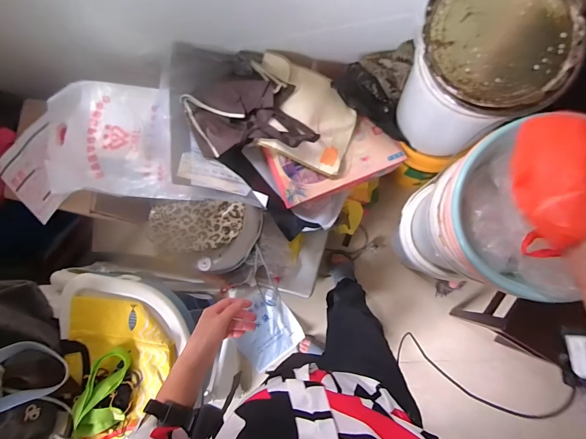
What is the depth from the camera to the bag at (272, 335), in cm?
144.7
